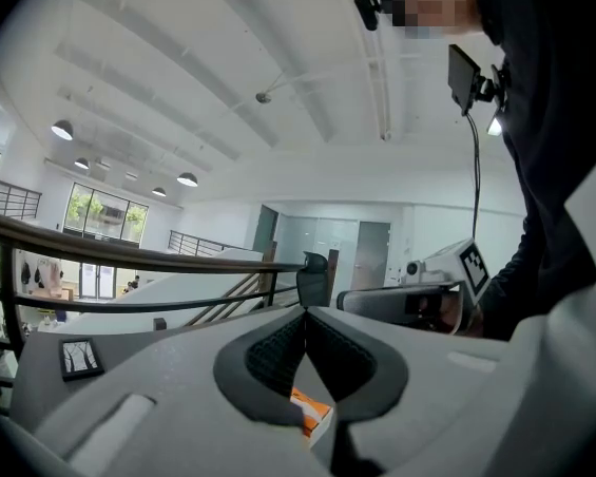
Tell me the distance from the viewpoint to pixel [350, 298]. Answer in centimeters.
13.8 centimeters
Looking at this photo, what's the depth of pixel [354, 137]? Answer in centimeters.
275.5 centimeters
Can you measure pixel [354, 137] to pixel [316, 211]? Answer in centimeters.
220.3 centimeters
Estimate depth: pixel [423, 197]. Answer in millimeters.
2038 millimeters
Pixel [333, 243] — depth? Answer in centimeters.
443.5 centimeters
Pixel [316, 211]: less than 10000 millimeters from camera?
yes
